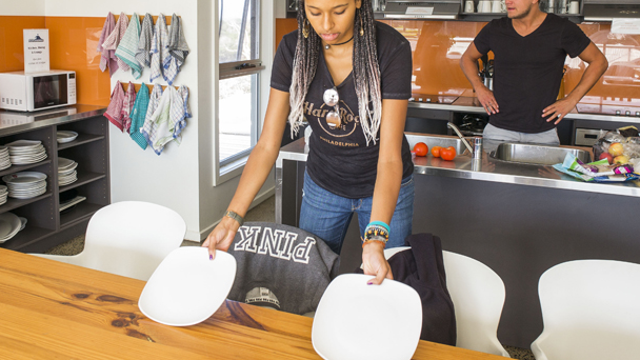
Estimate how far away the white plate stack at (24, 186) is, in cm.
356.1
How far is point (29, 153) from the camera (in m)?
3.490
